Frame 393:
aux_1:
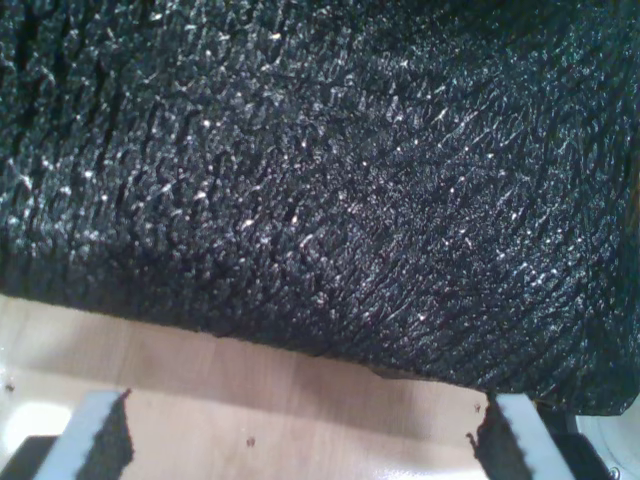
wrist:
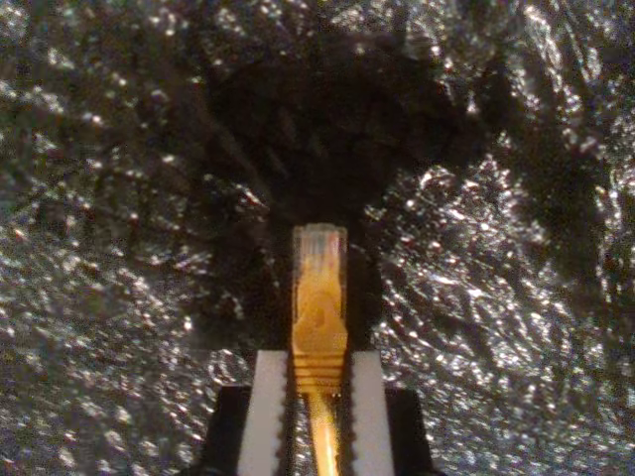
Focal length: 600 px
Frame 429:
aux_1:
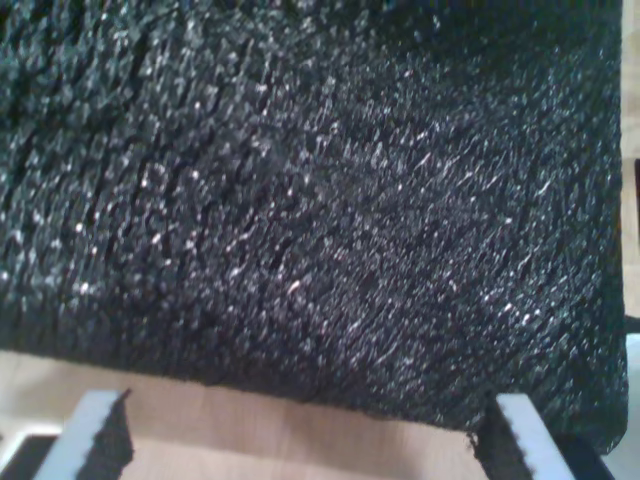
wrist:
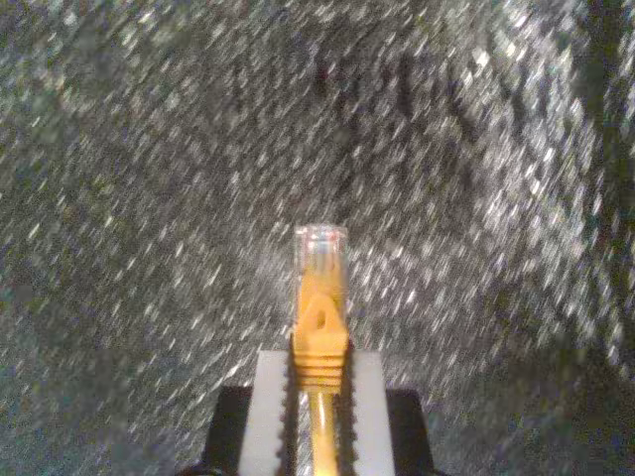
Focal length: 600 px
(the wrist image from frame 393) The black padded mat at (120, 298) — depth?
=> The black padded mat at (120, 298) sits about 134 mm away.
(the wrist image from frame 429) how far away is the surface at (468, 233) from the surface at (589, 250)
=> 50 mm
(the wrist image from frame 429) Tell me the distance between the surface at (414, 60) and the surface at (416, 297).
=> About 96 mm, straight-line.
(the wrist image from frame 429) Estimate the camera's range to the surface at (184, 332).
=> 258 mm, roughly.
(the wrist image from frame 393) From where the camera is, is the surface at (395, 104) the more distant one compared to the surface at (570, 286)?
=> Nope.
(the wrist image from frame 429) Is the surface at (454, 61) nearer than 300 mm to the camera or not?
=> Yep.
